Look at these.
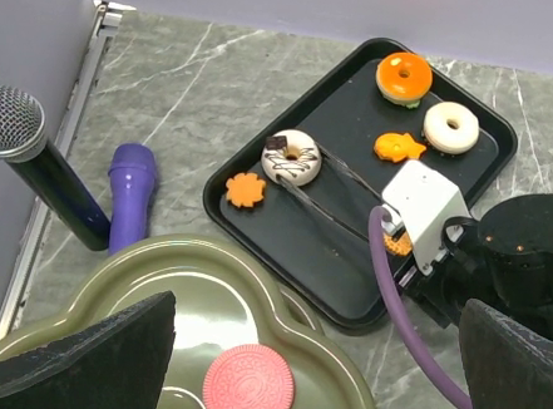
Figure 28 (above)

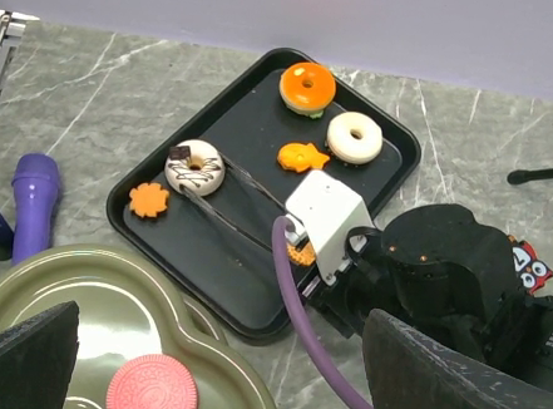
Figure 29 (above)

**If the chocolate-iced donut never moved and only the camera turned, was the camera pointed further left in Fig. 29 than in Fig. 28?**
No.

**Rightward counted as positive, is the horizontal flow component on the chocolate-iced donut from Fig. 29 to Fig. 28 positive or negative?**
Positive.

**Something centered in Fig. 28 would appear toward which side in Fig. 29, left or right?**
Left.

